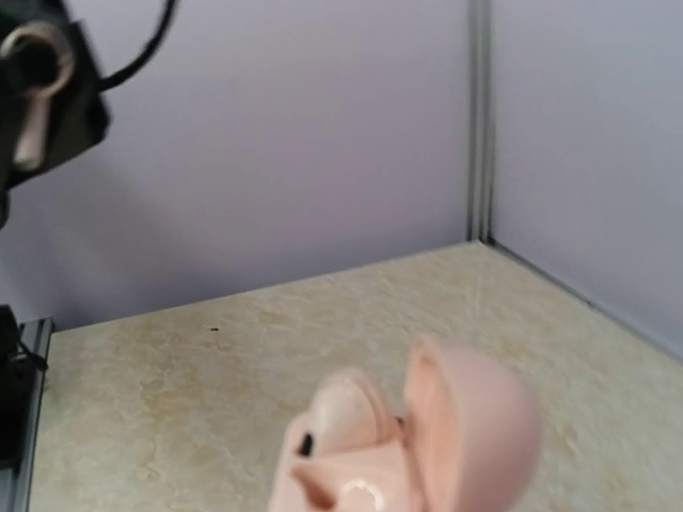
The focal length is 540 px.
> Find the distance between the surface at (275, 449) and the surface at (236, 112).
47.0 cm
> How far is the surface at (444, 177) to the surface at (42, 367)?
68.9 cm
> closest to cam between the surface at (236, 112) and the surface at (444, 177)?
the surface at (236, 112)
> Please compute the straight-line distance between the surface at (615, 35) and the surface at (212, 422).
66.3 cm
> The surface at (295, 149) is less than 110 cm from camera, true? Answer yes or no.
yes
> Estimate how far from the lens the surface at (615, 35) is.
61.7 cm
